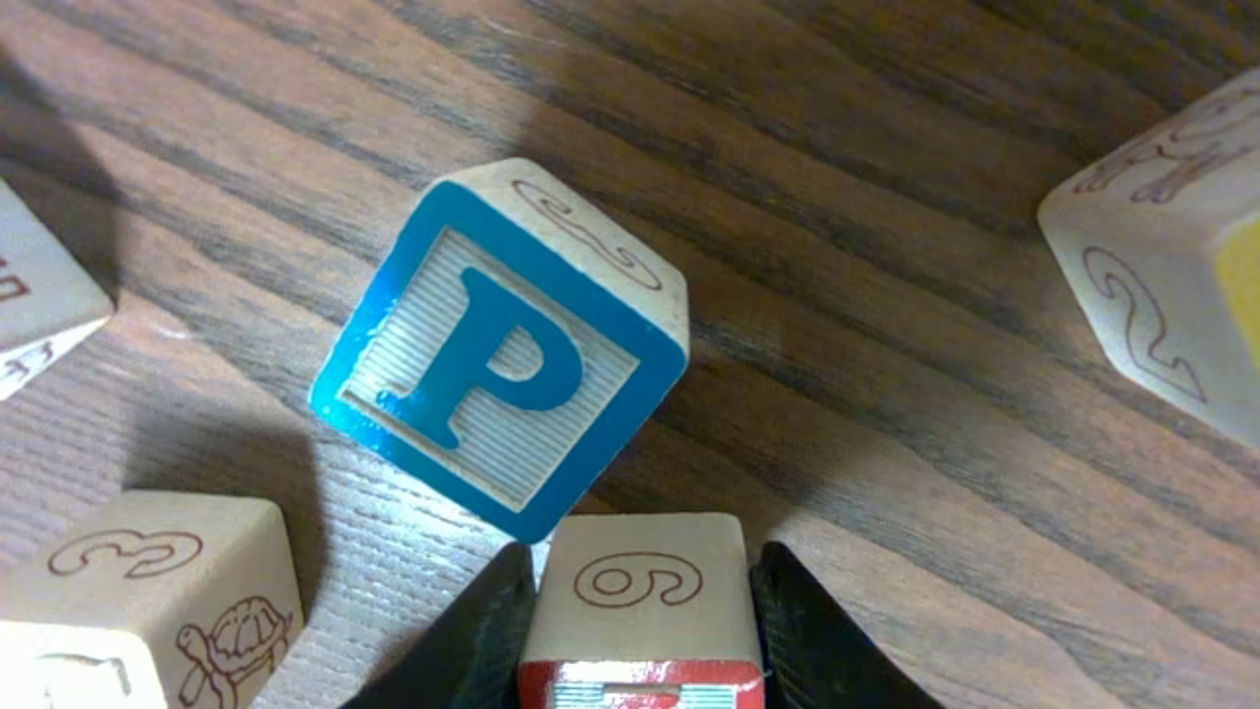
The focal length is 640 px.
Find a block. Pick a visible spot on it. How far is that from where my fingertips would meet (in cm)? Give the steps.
Where the fingertips would meet: pixel (627, 581), depth ≈ 9.5 cm
Block: pixel (504, 365), depth ≈ 6.3 cm
Forward = object depth - fingertip depth = 6.3 - 9.5 = -3.2 cm
Right of the fingertips ≈ -1.2 cm
Down from the fingertips ≈ -3.3 cm
Distance = √(forward² + right² + down²) = √((-3.2)² + (-1.2)² + (-3.3)²) = 4.8 cm
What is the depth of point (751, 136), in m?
0.083
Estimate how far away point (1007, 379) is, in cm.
9.2
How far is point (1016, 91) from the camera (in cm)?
7.9
